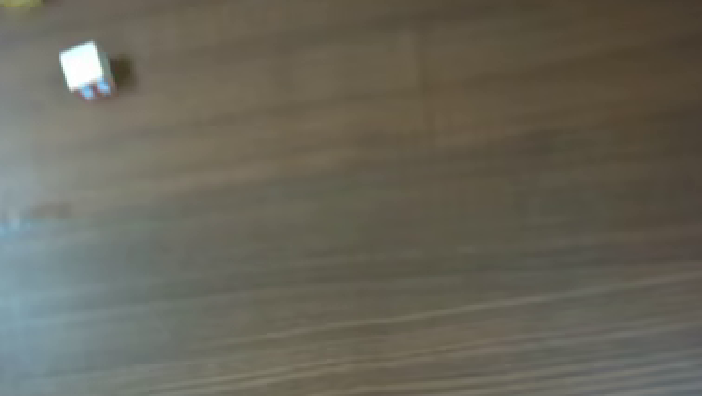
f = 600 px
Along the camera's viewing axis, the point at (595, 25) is 49.4 centimetres out.
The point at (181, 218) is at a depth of 45.6 centimetres.
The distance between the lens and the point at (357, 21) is 48.9 centimetres.
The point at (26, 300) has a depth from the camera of 44.0 centimetres.
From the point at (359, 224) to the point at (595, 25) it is 23.5 centimetres.
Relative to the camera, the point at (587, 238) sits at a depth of 46.4 centimetres.
